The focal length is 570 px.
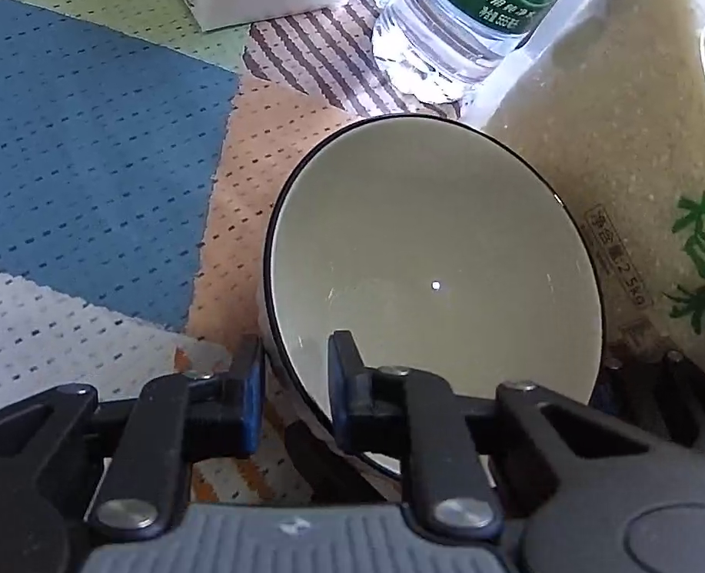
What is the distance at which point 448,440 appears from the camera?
0.08 meters

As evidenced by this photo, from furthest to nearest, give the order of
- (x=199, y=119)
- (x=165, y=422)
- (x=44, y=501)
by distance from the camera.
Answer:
(x=199, y=119) > (x=165, y=422) > (x=44, y=501)

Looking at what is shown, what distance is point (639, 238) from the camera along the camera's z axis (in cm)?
19.5

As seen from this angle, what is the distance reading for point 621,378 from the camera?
18.6 cm

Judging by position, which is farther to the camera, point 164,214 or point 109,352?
point 164,214

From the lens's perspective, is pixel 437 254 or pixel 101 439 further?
pixel 437 254

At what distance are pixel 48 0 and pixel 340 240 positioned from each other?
0.18 meters

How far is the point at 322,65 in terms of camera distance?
0.865 feet

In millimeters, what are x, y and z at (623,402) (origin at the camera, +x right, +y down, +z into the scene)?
(94, 42, 181)

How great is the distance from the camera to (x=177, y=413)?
0.289 feet

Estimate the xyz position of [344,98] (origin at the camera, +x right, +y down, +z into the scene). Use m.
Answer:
(-0.003, -0.089, 0.262)

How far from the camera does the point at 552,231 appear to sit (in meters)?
0.19

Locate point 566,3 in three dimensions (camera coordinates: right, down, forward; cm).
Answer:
(10.2, -12.5, 22.6)

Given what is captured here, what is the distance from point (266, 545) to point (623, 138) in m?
0.19

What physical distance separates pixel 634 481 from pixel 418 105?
24.3cm

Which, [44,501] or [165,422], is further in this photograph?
[165,422]

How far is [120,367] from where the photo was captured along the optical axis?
179 millimetres

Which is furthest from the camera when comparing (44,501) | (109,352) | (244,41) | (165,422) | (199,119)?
(244,41)

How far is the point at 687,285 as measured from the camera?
18.4cm

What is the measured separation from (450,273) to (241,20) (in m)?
0.16

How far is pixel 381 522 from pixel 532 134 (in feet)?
0.67

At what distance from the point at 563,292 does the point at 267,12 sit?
18.5 cm

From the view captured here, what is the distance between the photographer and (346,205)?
0.18 m
